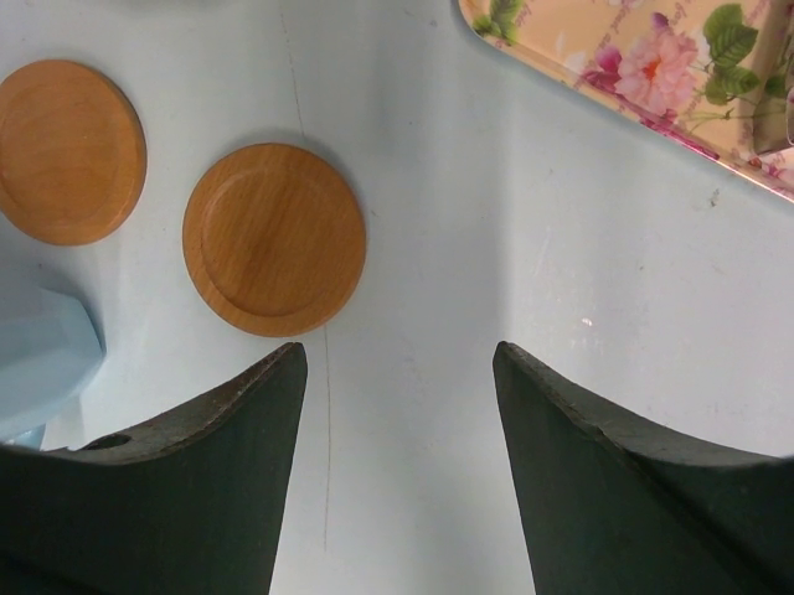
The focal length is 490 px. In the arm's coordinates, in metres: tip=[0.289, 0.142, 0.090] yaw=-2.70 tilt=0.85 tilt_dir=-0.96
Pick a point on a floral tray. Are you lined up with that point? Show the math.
Floral tray: pixel (645, 62)
Where the gripper would land, going straight down: (431, 327)
Offset right in the image: about 0.088 m
Offset up in the image: about 0.109 m
Image right, in the arm's axes = (cos(yaw), sin(yaw)) = (cos(-2.70), sin(-2.70)) = (-0.904, -0.427)
Image up, in the arm's axes = (-sin(yaw), cos(yaw)) = (0.427, -0.904)
Move = offset right * image right + offset up * image up = 0.088 * (-0.904, -0.427) + 0.109 * (0.427, -0.904) = (-0.033, -0.136) m
Target = tip + move = (0.289, 0.142) + (-0.033, -0.136) = (0.256, 0.006) m
Distance to move = sqrt((-0.033)^2 + (-0.136)^2) = 0.140 m
Lined up (within 0.02 m)? 0.140 >= 0.02, so no
